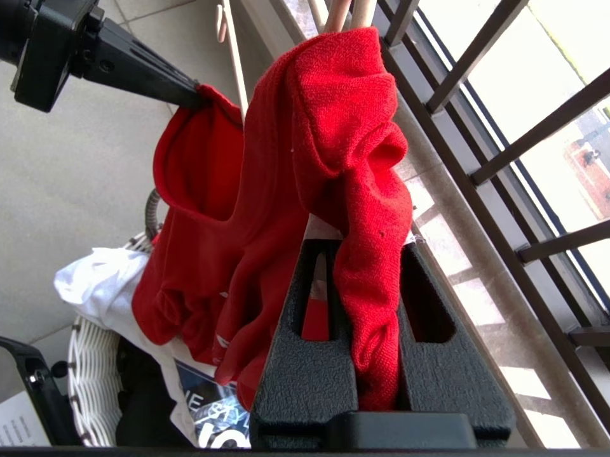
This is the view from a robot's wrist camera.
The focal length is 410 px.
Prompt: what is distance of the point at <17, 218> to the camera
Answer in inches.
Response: 34.2

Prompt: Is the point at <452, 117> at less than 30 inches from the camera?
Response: Yes.

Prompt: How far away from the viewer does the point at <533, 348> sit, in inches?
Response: 23.7

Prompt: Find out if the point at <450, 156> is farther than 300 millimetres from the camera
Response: Yes.

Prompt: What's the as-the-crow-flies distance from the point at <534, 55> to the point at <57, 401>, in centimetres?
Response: 79.5

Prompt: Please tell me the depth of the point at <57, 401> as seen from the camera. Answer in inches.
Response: 23.2

